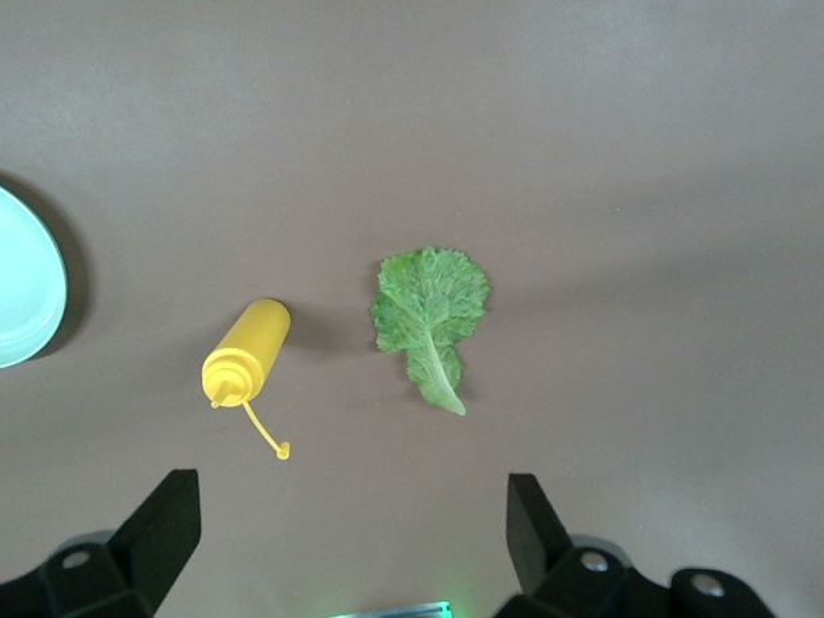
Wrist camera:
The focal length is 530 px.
If this image were projected onto a thin screen and watched from behind the screen, would the close yellow plastic squeeze bottle at pixel 236,367 appear to the left or right of the leaf?
Answer: Right
Is it false that the close yellow plastic squeeze bottle at pixel 236,367 sits right of the photo's centre?
Answer: Yes
